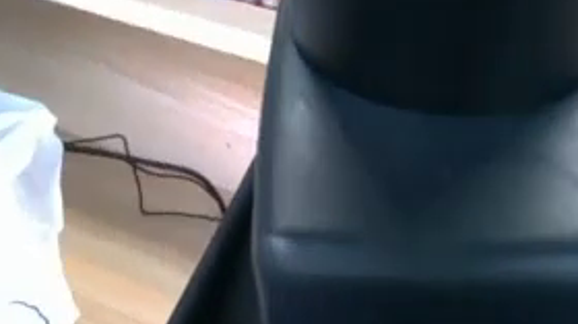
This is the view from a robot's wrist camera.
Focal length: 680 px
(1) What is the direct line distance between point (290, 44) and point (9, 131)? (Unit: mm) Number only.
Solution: 384
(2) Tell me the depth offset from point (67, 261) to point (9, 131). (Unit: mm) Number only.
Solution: -89
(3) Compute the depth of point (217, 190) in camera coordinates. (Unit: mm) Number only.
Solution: 674
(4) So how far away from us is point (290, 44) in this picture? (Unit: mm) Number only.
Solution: 71
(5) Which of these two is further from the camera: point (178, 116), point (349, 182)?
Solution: point (178, 116)
